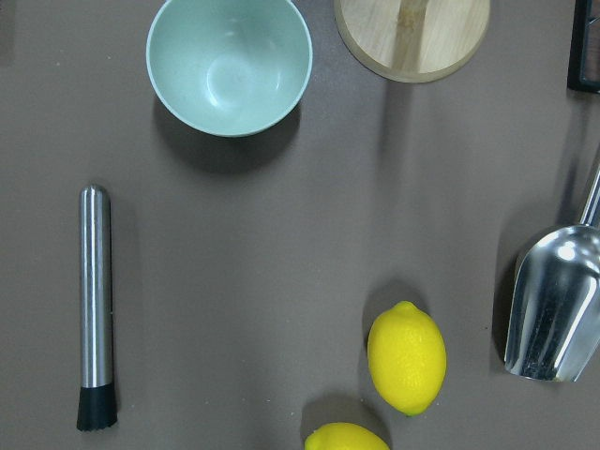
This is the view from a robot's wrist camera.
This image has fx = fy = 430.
Query: Estimate how far pixel (75, 84) lies from pixel (186, 229) in the physical scene. No need to be exact. Say it as you would aloud.
Result: seventeen centimetres
Query: Estimate how far pixel (545, 416) lies from pixel (270, 227) in the physical scene. No need to be exact. Say it as you would aloud.
Result: thirty-one centimetres
Query: Estimate how far pixel (524, 56) lies from pixel (335, 240) in the physical scene. No need to be exact. Say it as you would aloud.
Result: twenty-six centimetres
Query: From where this photo was taken, how far away is pixel (522, 390)? No need to be exact. Say it as you would aloud.
Result: forty centimetres
Query: Estimate the distance between the camera and pixel (335, 240). No need to be exact. Say it as you would aloud.
Result: forty centimetres
Query: How far away from the viewer does pixel (186, 229) sit? No need to be exact. Say it as you would aloud.
Result: forty centimetres
